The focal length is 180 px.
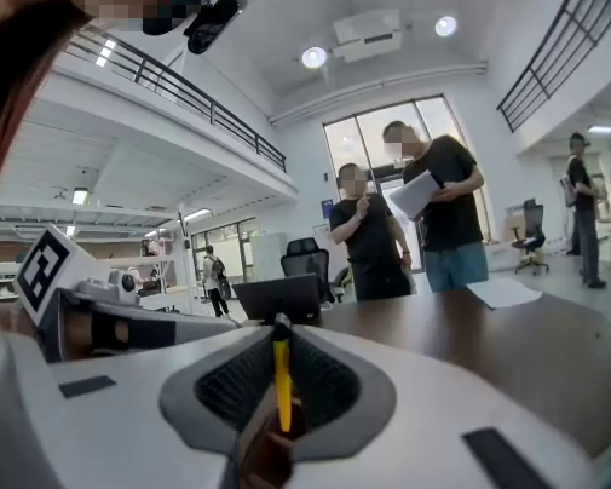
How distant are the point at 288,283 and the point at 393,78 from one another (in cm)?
514.2

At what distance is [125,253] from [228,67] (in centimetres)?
595.3

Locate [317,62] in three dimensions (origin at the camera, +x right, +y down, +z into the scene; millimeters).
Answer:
(345, -3609, 2685)

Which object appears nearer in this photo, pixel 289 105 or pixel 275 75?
pixel 275 75

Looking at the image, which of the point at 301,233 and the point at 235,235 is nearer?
the point at 301,233

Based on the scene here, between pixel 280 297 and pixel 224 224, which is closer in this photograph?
pixel 280 297

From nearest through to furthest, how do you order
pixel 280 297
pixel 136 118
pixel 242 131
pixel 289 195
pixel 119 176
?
pixel 280 297
pixel 136 118
pixel 119 176
pixel 242 131
pixel 289 195

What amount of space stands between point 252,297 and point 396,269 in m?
0.948

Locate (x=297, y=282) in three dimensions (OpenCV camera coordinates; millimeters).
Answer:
(-26, 124, 587)

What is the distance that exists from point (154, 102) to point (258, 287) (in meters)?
2.033

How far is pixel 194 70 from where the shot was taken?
1.969 meters

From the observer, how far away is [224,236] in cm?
543.2

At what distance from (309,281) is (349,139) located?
461.0 centimetres

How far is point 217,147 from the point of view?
6.641 ft

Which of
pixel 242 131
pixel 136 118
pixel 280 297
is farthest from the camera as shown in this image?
pixel 242 131

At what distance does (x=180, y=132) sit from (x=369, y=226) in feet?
6.886

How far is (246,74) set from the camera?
9.975ft

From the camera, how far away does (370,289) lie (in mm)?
1169

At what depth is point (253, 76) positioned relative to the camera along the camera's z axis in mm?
3246

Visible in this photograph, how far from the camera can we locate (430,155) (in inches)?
35.32

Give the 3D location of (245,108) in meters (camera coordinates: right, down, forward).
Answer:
(-1.283, -3.015, 3.281)

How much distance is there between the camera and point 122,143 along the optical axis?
112.5 cm

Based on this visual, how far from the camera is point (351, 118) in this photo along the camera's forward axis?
13.464 feet
